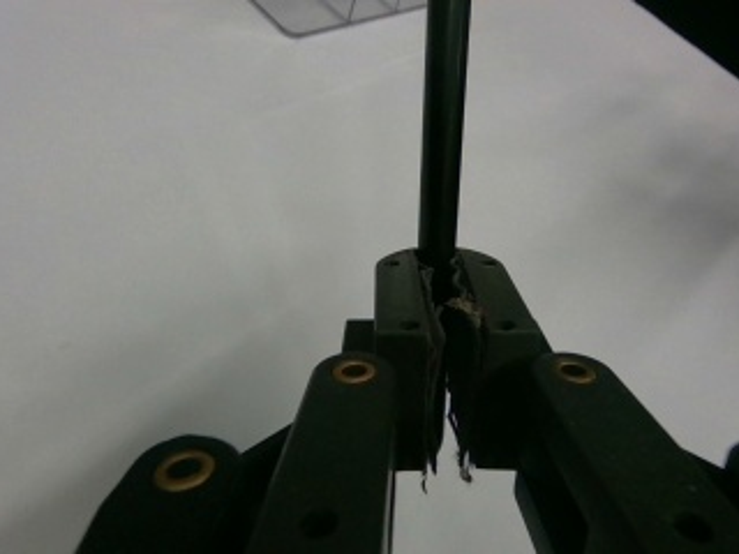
how far away is the spot at pixel (359,261) from the camera in this shot
In centimeters, please. No need to be exact. -> 21
What is the distance between the camera and the shaft near (442,128)? In centimeters, please. No need to be exact. -> 10
depth of the spot at pixel (497,49) relative to the spot at pixel (102,84), how much more
In centimeters, please. No need to be exact. -> 12
Is the spot at pixel (668,51) nearer than 100 centimetres to the camera or not? -> yes
